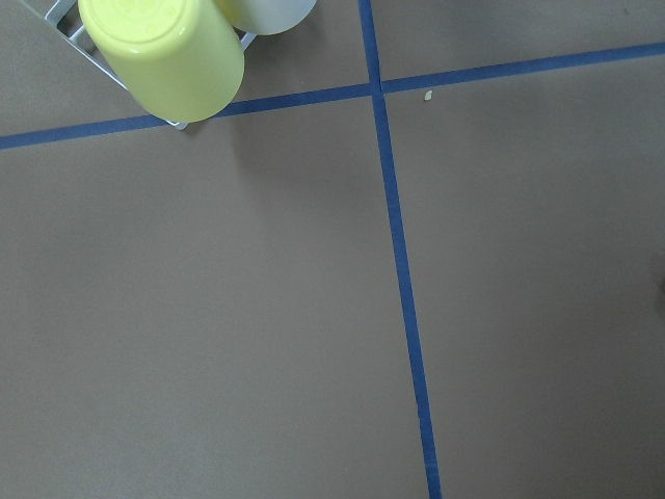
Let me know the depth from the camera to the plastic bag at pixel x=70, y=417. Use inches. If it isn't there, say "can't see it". can't see it
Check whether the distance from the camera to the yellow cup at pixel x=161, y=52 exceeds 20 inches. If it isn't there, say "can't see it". no
